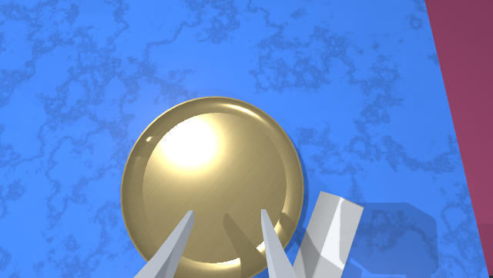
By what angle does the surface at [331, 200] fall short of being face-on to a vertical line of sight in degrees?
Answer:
90 degrees
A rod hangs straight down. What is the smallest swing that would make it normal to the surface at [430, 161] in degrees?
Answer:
0 degrees
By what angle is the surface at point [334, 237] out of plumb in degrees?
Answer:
90 degrees
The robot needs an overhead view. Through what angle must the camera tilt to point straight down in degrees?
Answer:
11 degrees
